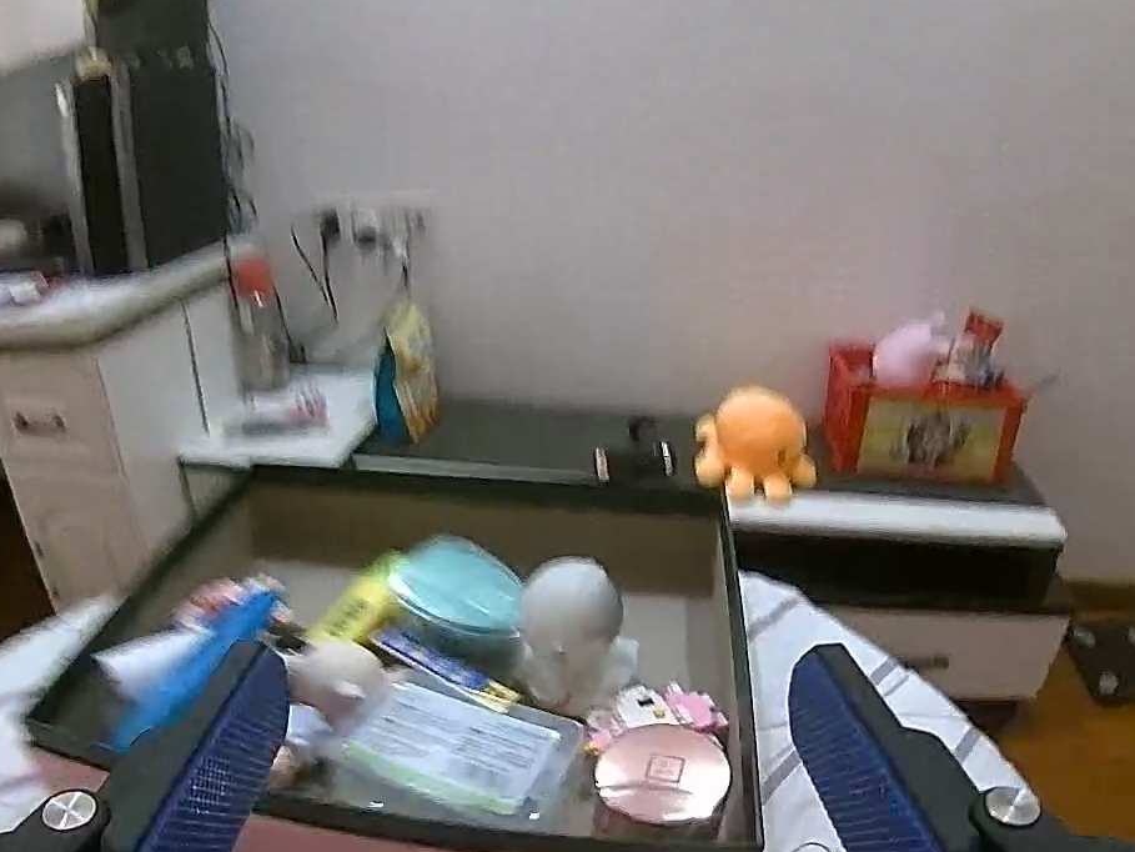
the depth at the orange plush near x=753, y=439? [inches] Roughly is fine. About 44 inches
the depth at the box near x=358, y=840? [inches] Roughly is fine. About 9 inches
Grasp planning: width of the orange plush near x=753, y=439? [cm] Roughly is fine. About 17 centimeters
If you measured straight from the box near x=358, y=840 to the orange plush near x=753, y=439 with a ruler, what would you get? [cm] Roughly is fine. About 98 centimeters
